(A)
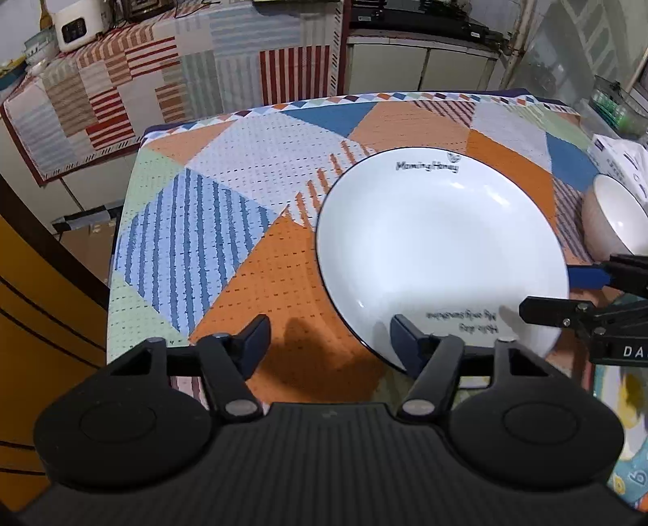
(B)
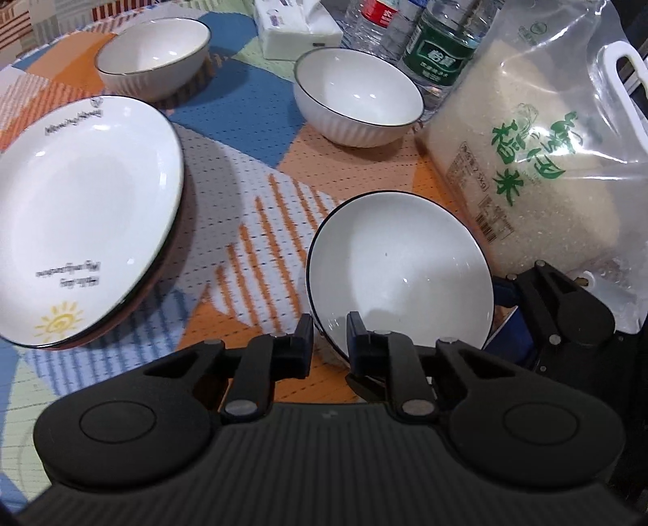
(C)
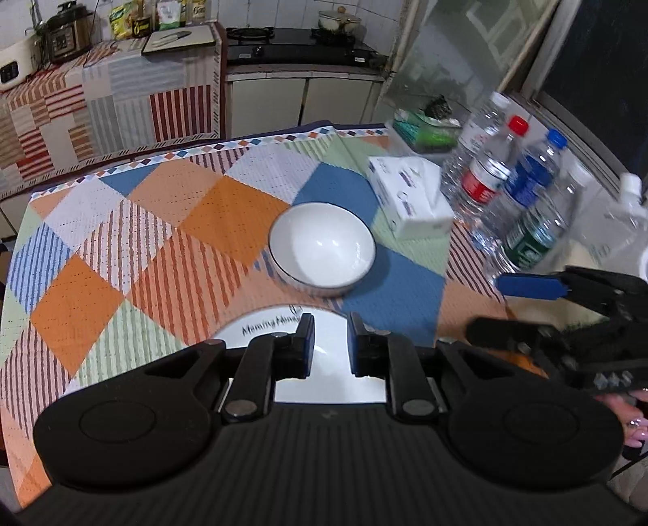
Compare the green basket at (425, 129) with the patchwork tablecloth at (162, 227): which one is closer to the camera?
The patchwork tablecloth.

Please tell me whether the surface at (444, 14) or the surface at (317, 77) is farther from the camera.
The surface at (317, 77).

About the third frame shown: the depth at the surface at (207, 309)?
0.321 metres.

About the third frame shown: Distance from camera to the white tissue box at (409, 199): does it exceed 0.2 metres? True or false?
True.

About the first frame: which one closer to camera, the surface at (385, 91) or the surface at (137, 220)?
The surface at (137, 220).

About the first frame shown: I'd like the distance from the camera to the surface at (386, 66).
1.010 metres.

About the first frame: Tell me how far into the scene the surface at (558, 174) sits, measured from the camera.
0.299 metres.

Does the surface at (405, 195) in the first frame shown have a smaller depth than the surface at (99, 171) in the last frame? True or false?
True.

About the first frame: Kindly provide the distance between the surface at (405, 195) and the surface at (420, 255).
0.056 metres.

